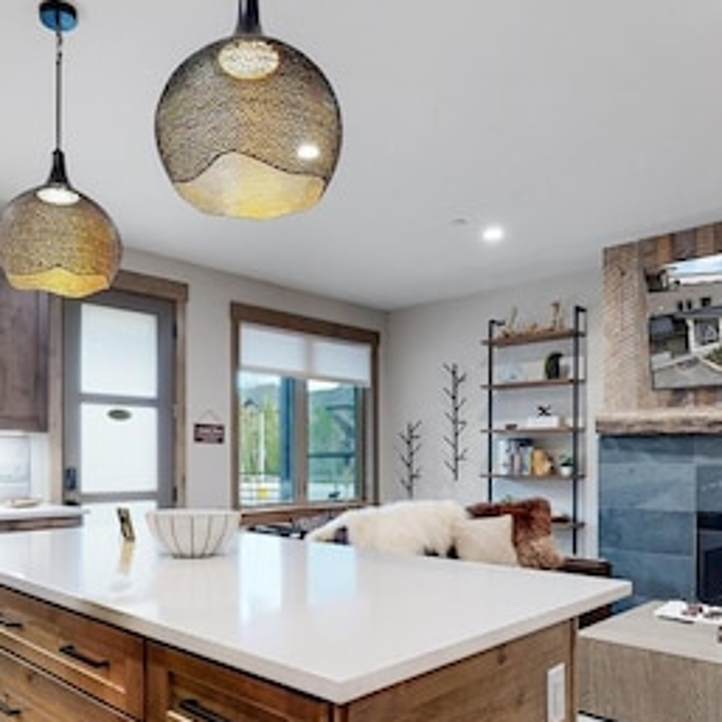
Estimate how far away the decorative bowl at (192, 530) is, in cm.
209.8
